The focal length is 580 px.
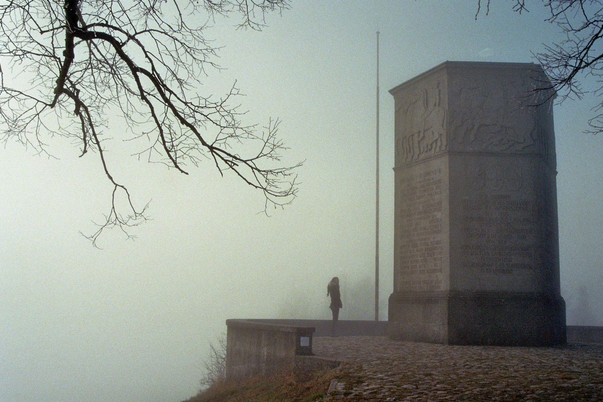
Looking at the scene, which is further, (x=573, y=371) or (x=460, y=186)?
(x=460, y=186)

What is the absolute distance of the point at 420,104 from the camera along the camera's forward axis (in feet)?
48.7

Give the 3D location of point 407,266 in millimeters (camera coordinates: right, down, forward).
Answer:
(2683, 1655, 14679)

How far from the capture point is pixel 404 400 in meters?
6.60

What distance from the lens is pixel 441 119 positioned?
14045 millimetres

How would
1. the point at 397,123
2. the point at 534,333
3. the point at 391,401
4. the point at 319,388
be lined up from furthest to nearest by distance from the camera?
the point at 397,123 → the point at 534,333 → the point at 319,388 → the point at 391,401

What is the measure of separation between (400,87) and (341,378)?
943 cm

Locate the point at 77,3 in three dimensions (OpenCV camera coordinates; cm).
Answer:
(-244, -216, 637)

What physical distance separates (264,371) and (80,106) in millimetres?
6894

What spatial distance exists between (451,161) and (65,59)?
371 inches

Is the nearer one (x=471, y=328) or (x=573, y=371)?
(x=573, y=371)

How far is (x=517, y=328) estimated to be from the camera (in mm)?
12921

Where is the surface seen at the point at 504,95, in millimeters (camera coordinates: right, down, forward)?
(4859, -2539, 13864)

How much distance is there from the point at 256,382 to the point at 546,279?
6998 millimetres

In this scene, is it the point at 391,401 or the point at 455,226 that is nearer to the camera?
the point at 391,401

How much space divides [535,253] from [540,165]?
2.13 m

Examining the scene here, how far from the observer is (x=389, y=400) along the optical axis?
6.60 m

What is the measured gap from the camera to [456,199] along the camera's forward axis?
44.5 feet

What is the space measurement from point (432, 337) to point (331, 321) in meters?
5.60

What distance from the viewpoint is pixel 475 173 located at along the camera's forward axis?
13634 millimetres

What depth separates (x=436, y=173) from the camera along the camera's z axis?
14055mm

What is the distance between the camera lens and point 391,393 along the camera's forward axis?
7002 mm

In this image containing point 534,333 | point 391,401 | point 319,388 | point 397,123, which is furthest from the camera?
point 397,123
